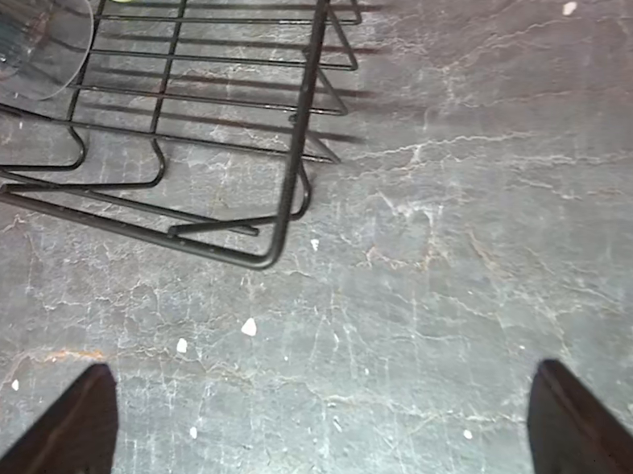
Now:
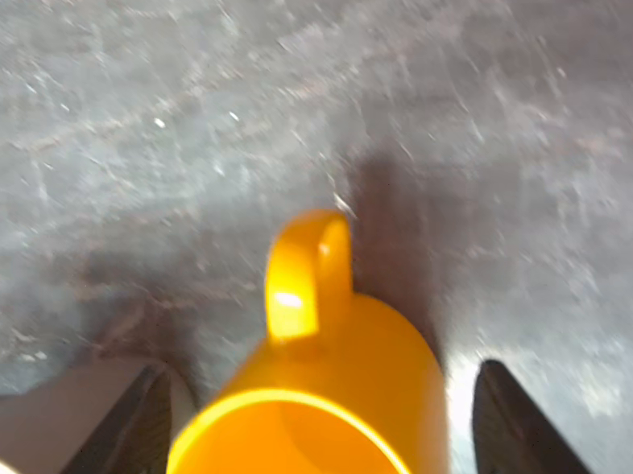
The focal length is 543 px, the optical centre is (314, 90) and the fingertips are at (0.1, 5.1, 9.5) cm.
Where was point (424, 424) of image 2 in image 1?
out of view
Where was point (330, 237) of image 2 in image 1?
out of view
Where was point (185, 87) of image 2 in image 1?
[504, 408]
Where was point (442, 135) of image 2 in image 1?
out of view
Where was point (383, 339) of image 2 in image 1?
out of view
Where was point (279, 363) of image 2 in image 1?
out of view
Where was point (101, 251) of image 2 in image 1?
out of view
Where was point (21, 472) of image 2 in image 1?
out of view
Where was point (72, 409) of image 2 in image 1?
out of view
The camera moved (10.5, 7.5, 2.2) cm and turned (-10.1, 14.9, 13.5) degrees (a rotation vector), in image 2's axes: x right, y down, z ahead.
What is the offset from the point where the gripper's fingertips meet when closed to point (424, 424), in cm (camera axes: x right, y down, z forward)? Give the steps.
Same point in image 1: out of view, so can't triangulate
Depth ≈ 16.7 cm
Right of the camera ≈ 3.4 cm
Down from the camera ≈ 9.6 cm
From the fingertips = (right, down, depth) - fingertips = (3.4, 9.6, 16.7) - (0.1, 5.1, 9.5) = (3.3, 4.5, 7.2) cm
Is that point where the fingertips would close? no
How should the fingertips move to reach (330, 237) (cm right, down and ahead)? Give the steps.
Same point in image 1: out of view, so can't triangulate
Depth ≈ 18.2 cm
Right of the camera ≈ 0.6 cm
Down from the camera ≈ 4.6 cm
From the fingertips = (right, down, depth) - fingertips = (0.6, 4.6, 18.2) - (0.1, 5.1, 9.5) = (0.5, -0.5, 8.7) cm
Is that point where the fingertips would close? no
